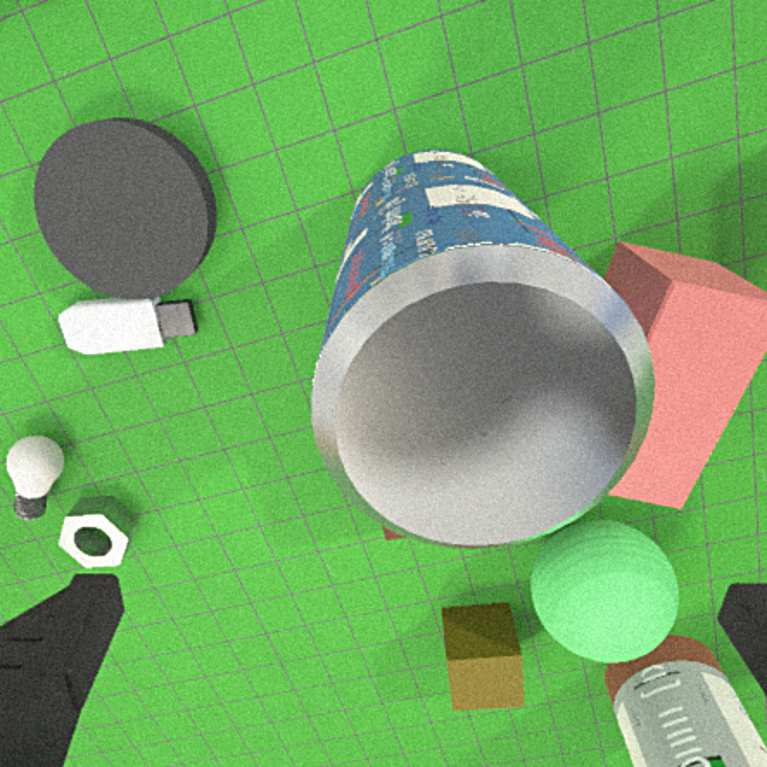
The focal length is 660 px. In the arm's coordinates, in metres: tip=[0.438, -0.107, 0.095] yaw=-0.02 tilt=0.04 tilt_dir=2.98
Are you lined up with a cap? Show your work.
Cap: at (125, 208)
Spot straight below the gripper: (416, 525)
Error right in the image ≈ -0.088 m
Error up in the image ≈ 0.028 m
Image right, in the arm's axes = (cos(yaw), sin(yaw)) = (cos(-0.02), sin(-0.02)) = (1.000, -0.020)
Image up, in the arm's axes = (-sin(yaw), cos(yaw)) = (0.020, 1.000)
Move = error right * image right + error up * image up = -0.088 * (1.000, -0.020) + 0.028 * (0.020, 1.000) = (-0.087, 0.030) m
Target = tip + move = (0.438, -0.107) + (-0.087, 0.030) = (0.351, -0.077) m
Length of the move = sqrt((-0.087)^2 + 0.030^2) = 0.092 m
Lined up (within 0.02 m)? 0.092 >= 0.02, so no
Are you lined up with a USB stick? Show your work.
USB stick: at (126, 323)
Spot straight below the gripper: (416, 525)
Error right in the image ≈ -0.095 m
Error up in the image ≈ -0.012 m (measured in the arm's xy plane; from this camera angle, the point appears above the landing spot)
Image right, in the arm's axes = (cos(yaw), sin(yaw)) = (cos(-0.02), sin(-0.02)) = (1.000, -0.020)
Image up, in the arm's axes = (-sin(yaw), cos(yaw)) = (0.020, 1.000)
Move = error right * image right + error up * image up = -0.095 * (1.000, -0.020) + (-0.012) * (0.020, 1.000) = (-0.095, -0.010) m
Target = tip + move = (0.438, -0.107) + (-0.095, -0.010) = (0.343, -0.117) m
Length of the move = sqrt((-0.095)^2 + (-0.010)^2) = 0.096 m
Lined up (within 0.02 m)? 0.096 >= 0.02, so no
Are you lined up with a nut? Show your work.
Nut: at (92, 541)
Spot straight below the gripper: (416, 525)
Error right in the image ≈ -0.126 m
Error up in the image ≈ -0.111 m
Image right, in the arm's axes = (cos(yaw), sin(yaw)) = (cos(-0.02), sin(-0.02)) = (1.000, -0.020)
Image up, in the arm's axes = (-sin(yaw), cos(yaw)) = (0.020, 1.000)
Move = error right * image right + error up * image up = -0.126 * (1.000, -0.020) + (-0.111) * (0.020, 1.000) = (-0.128, -0.108) m
Target = tip + move = (0.438, -0.107) + (-0.128, -0.108) = (0.310, -0.215) m
Length of the move = sqrt((-0.128)^2 + (-0.108)^2) = 0.167 m
Lined up (within 0.02 m)? 0.167 >= 0.02, so no
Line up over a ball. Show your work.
Ball: at (605, 591)
Spot straight below the gripper: (416, 525)
Error right in the image ≈ 0.073 m
Error up in the image ≈ -0.092 m
Image right, in the arm's axes = (cos(yaw), sin(yaw)) = (cos(-0.02), sin(-0.02)) = (1.000, -0.020)
Image up, in the arm's axes = (-sin(yaw), cos(yaw)) = (0.020, 1.000)
Move = error right * image right + error up * image up = 0.073 * (1.000, -0.020) + (-0.092) * (0.020, 1.000) = (0.071, -0.093) m
Target = tip + move = (0.438, -0.107) + (0.071, -0.093) = (0.509, -0.200) m
Length of the move = sqrt(0.071^2 + (-0.093)^2) = 0.117 m
Already lined up (within 0.02 m)? 0.117 >= 0.02, so no
